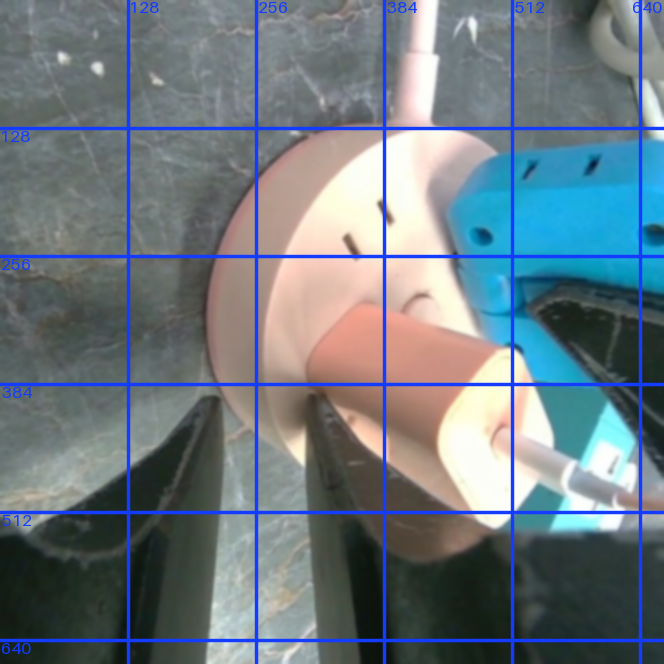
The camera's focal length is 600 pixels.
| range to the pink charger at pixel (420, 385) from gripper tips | 4.4 centimetres. |
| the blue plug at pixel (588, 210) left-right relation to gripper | Right. |
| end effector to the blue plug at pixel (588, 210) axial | 1.8 centimetres. |
